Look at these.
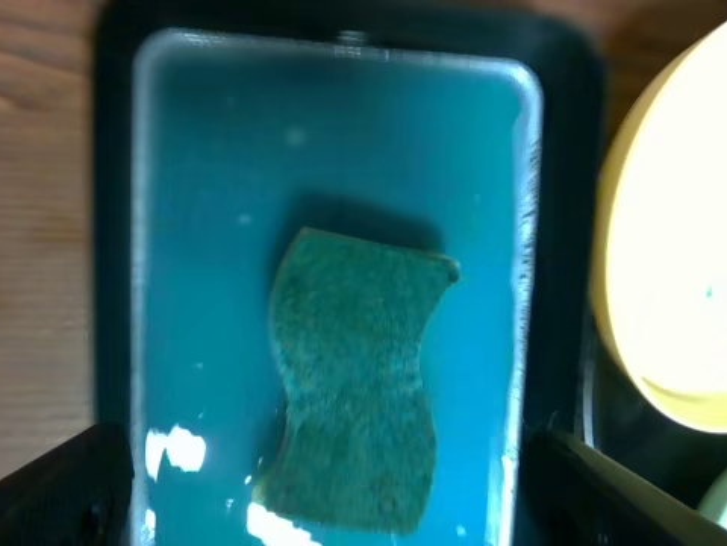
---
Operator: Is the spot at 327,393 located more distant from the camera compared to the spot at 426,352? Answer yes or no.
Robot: No.
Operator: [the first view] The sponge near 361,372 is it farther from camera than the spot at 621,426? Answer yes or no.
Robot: No.
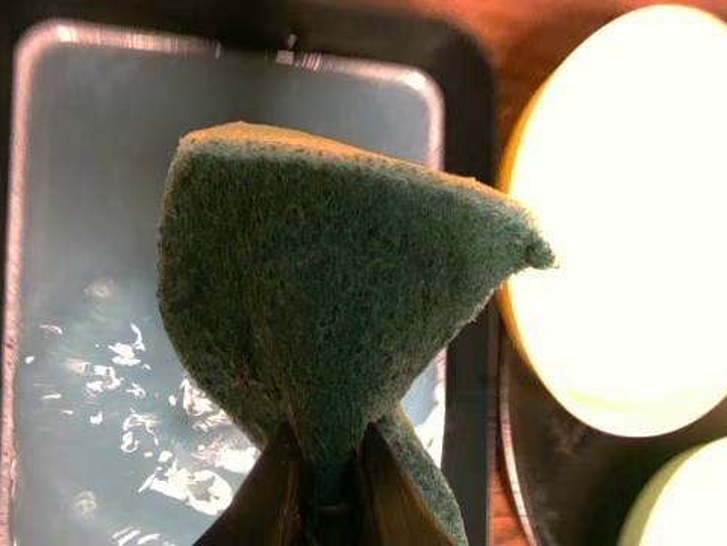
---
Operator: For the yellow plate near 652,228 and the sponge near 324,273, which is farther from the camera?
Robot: yellow plate
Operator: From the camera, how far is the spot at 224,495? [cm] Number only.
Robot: 19.4
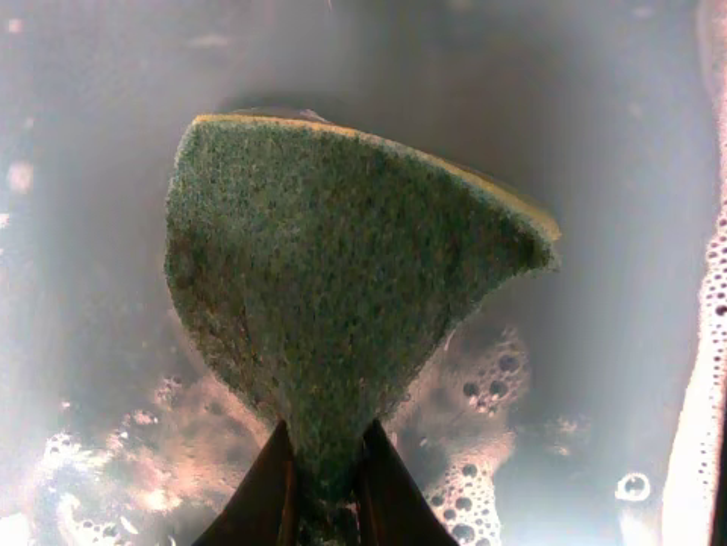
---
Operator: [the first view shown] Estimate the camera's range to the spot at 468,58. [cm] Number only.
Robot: 21.3
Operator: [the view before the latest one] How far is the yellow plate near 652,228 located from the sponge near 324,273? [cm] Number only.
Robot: 22.4
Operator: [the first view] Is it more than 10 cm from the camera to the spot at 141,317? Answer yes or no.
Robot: Yes.
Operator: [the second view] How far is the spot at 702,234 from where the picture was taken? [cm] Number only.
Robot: 26.2
